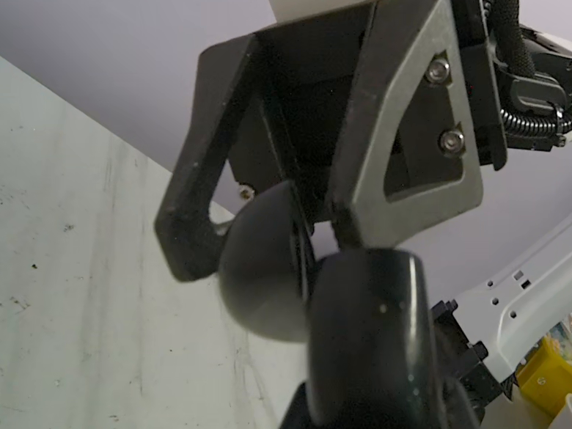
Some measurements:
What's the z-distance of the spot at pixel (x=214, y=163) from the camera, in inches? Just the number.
5.2
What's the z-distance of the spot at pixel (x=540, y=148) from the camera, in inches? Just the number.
10.1
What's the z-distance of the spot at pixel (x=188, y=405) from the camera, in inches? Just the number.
17.1
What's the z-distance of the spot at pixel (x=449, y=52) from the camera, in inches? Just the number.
5.5
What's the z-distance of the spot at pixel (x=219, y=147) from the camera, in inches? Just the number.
5.3
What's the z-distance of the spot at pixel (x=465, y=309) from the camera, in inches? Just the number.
17.4
